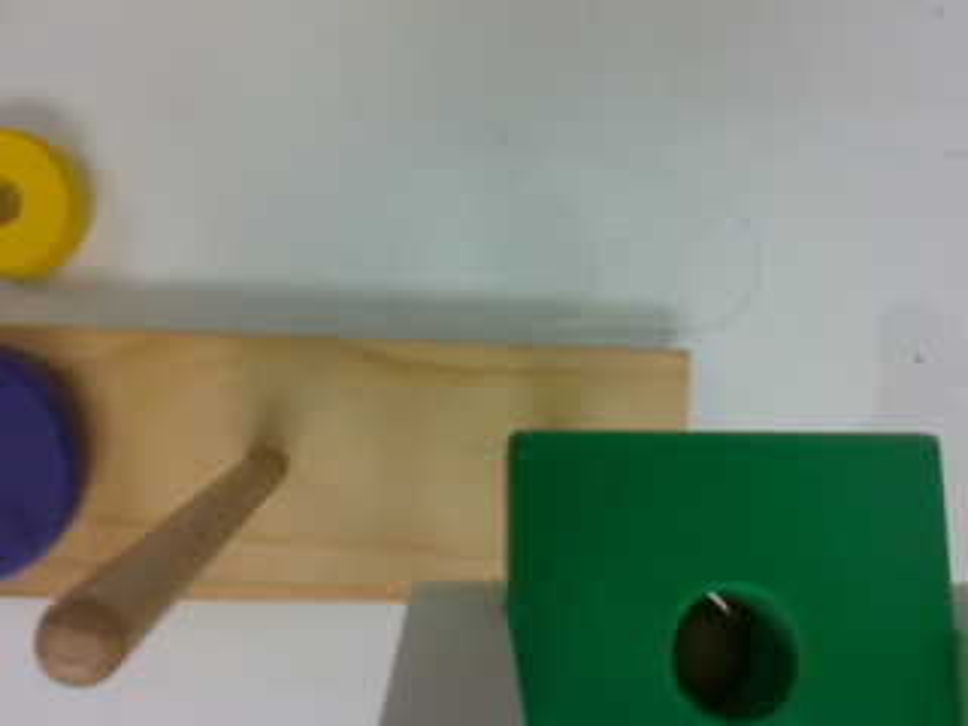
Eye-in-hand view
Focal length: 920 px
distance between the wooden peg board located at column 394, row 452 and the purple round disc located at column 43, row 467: 105 mm.
